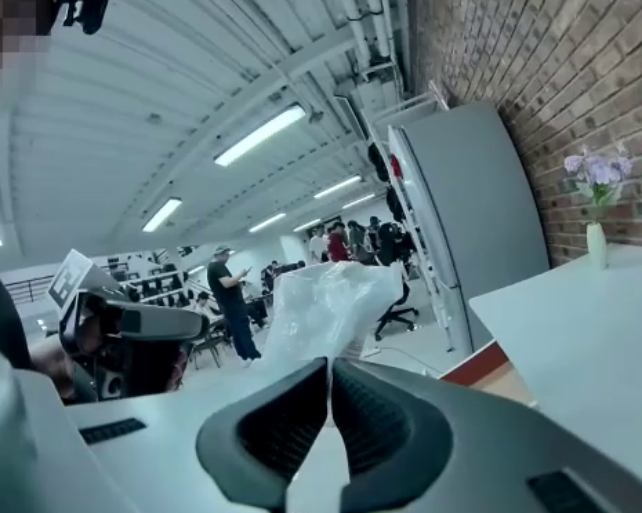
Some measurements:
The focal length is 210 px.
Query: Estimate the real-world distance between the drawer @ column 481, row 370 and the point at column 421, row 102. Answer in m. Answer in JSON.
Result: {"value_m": 1.887}
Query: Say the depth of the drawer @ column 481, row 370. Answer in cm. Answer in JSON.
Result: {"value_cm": 55.8}
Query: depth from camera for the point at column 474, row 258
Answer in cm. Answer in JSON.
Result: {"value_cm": 87.3}
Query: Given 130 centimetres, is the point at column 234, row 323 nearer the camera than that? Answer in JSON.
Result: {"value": false}
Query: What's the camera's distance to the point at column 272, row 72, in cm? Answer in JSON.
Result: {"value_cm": 166.7}
